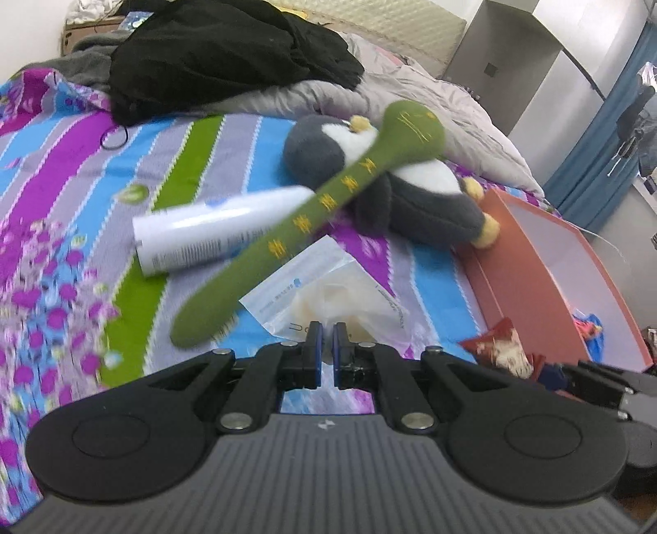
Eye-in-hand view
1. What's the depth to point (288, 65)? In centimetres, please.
47.8 centimetres
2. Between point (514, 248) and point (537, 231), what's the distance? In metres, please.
0.211 metres
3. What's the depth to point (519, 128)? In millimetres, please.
1638 millimetres
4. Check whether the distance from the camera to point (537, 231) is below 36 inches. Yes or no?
yes
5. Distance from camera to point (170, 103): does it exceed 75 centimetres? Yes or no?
no
